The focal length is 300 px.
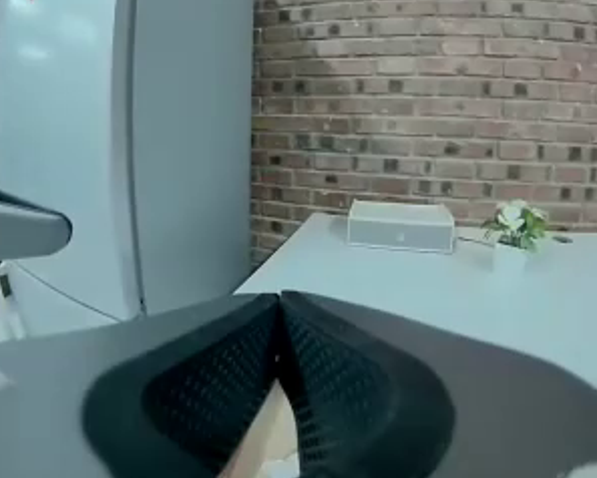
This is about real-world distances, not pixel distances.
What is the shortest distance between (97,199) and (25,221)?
32.6 centimetres

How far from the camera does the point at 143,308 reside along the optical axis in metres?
0.542

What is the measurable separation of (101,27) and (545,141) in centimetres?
106.8

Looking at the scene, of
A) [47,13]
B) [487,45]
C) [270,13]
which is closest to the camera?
[47,13]

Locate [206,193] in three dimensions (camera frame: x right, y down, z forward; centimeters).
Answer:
(-21.6, -9.9, 68.6)

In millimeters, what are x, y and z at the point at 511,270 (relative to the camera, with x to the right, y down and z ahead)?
(418, 82, 555)

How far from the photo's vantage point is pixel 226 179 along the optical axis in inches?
30.46

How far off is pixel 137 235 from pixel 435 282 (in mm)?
545

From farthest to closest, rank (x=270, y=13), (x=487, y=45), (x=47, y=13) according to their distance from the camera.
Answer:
(x=270, y=13)
(x=487, y=45)
(x=47, y=13)

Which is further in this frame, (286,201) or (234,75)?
(286,201)

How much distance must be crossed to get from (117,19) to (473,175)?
0.915m

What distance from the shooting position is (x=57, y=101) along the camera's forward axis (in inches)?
15.27

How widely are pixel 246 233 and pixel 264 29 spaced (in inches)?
26.21

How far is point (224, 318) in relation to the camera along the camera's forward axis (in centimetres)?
9.5

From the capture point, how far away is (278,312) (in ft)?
0.387

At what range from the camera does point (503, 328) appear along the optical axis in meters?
0.440

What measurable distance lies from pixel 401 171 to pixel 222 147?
0.510 metres

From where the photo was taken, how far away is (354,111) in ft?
2.688

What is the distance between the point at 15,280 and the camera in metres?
0.644

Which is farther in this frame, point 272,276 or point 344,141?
point 344,141

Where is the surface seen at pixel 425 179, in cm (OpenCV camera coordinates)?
(36.7, -15.7, 83.4)

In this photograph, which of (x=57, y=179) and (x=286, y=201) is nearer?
(x=57, y=179)

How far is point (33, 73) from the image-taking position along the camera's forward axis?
15.25 inches
